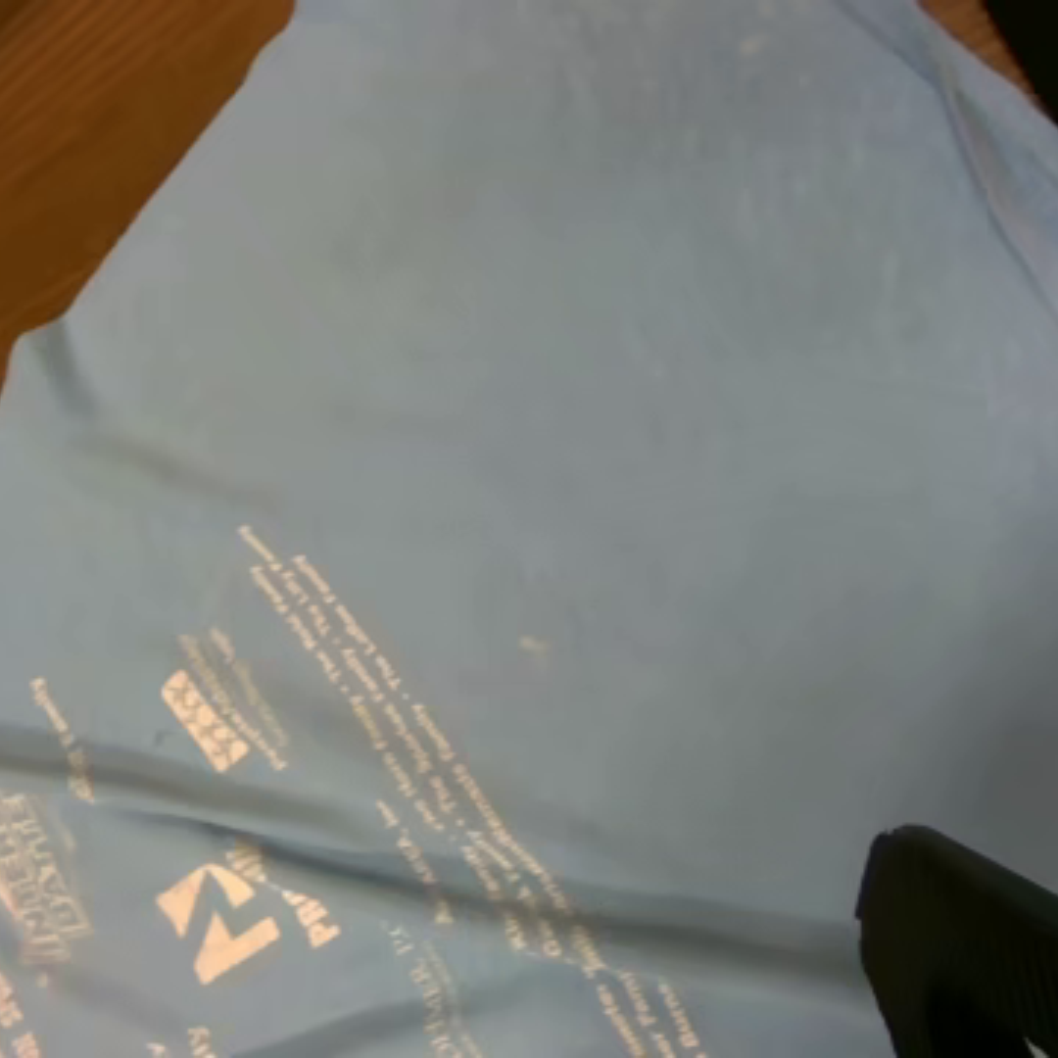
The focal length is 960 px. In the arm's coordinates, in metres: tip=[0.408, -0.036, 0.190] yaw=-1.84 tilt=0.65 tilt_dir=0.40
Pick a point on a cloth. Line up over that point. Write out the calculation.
Cloth: pixel (636, 495)
Going straight down, the gripper lands at: (712, 687)
Offset right in the image ~ -0.021 m
Offset up in the image ~ 0.057 m
Image right, in the arm's axes = (cos(yaw), sin(yaw)) = (cos(-1.84), sin(-1.84)) = (-0.266, -0.964)
Image up, in the arm's axes = (-sin(yaw), cos(yaw)) = (0.964, -0.266)
Move = offset right * image right + offset up * image up = -0.021 * (-0.266, -0.964) + 0.057 * (0.964, -0.266) = (0.061, 0.005) m
Target = tip + move = (0.408, -0.036) + (0.061, 0.005) = (0.469, -0.031) m
Length of the move = sqrt(0.061**2 + 0.005**2) = 0.061 m
Lined up already (within 0.02 m)? 0.061 >= 0.02, so no
